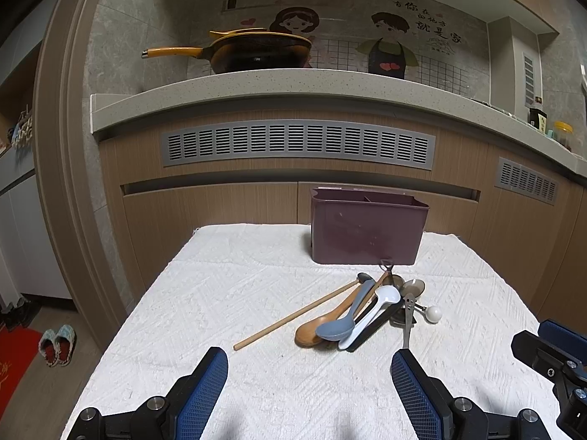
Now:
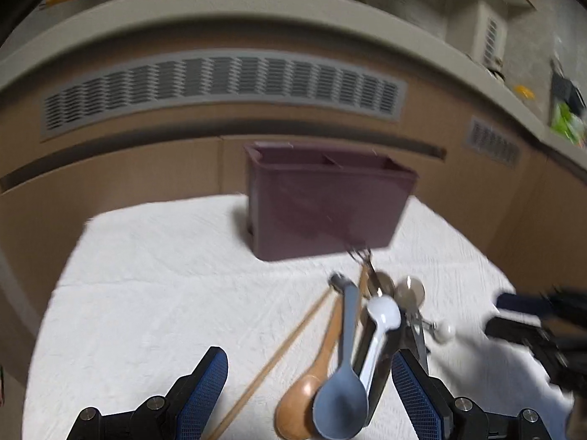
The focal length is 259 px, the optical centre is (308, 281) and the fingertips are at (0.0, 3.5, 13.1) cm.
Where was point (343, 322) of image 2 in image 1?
[356, 296]
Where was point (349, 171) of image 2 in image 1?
[378, 204]
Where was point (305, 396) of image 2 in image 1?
[317, 326]
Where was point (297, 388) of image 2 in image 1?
[314, 322]
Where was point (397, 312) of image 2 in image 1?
[398, 296]
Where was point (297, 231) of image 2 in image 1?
[342, 247]
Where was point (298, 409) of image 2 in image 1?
[311, 331]
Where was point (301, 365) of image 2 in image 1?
[322, 313]
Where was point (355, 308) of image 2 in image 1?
[368, 291]
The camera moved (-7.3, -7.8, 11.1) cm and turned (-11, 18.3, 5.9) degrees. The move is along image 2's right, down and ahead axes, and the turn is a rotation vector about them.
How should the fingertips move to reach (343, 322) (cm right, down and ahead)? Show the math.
In image 1: (356, 296)
Lens distortion: small
With the camera's turn undone = (356, 296) rotated by (11, -18.3, -5.9) degrees = (271, 245)
Disparity in y = 245 - 322 = -77 px
Pixels from centre = 245 - 281 = -36 px
Depth = (focal length * move down - pixels from centre * move ahead) / disparity = (259 * (-7.8) - (-36) * 11.1) / (-77) = (-2020.2 - (-399.6)) / (-77) = -1620.6 / (-77) = 21.0 cm
Right of the camera = (x - centre x) * depth / focal length = (343 - 308) * 21.0 / 259 = 2.8 cm
Down from the camera = (y - centre y) * depth / focal length = (322 - 281) * 21.0 / 259 = 3.3 cm
From the fingertips = (right, down, depth) - fingertips = (2.8, 3.3, 21.0) - (0.0, 3.5, 13.1) = (2.8, -0.2, 7.9) cm
Is that point where the fingertips would close? no
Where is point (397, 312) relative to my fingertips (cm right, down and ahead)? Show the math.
In image 1: (398, 296)
Lens distortion: small
With the camera's turn undone = (398, 296) rotated by (11, -18.3, -5.9) degrees = (311, 241)
Disparity in x = 311 - 397 = -86 px
Pixels from centre = 311 - 308 = 3 px
Depth = (focal length * move right - pixels from centre * move ahead) / disparity = (259 * (-7.3) - 3 * 11.1) / (-86) = (-1890.7 - 33.3) / (-86) = -1924 / (-86) = 22.4 cm
Right of the camera: about 8.1 cm
Down from the camera: about 2.9 cm
From the fingertips = (right, down, depth) - fingertips = (8.1, 2.9, 22.4) - (0.0, 3.5, 13.1) = (8.1, -0.6, 9.3) cm
Is that point where the fingertips would close? no
